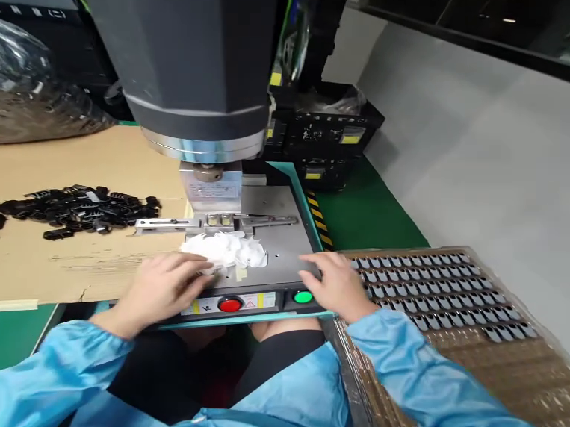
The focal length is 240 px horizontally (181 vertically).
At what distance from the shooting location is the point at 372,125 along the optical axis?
1327mm

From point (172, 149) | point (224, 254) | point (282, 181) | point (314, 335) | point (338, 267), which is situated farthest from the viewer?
point (282, 181)

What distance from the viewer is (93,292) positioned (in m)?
0.377

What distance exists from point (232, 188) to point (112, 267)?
30.4 centimetres

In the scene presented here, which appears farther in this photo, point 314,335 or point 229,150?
point 314,335

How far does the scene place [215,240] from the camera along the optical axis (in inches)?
18.67

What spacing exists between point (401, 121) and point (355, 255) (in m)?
1.815

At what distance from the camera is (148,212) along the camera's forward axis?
502 millimetres

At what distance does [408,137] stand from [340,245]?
50.37 inches

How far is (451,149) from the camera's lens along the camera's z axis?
1.700 metres

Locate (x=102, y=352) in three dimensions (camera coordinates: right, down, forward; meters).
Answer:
(-0.212, 0.215, 0.247)

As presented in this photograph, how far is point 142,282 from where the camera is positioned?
1.041ft

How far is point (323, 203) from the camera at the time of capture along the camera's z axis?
1.921m

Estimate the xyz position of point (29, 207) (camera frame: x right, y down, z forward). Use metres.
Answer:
(-0.513, -0.016, 0.463)

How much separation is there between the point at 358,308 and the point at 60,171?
3.334 feet

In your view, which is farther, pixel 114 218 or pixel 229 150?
pixel 114 218

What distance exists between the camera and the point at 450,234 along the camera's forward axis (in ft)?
6.420

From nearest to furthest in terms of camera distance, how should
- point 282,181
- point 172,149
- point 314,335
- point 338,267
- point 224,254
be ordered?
point 172,149, point 338,267, point 224,254, point 314,335, point 282,181

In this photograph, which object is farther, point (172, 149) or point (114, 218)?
point (114, 218)

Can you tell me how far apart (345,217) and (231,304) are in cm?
159.5

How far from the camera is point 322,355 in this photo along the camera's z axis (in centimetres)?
46.0

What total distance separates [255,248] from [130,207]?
0.949ft

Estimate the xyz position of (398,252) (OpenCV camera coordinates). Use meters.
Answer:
(0.355, 0.165, 0.752)
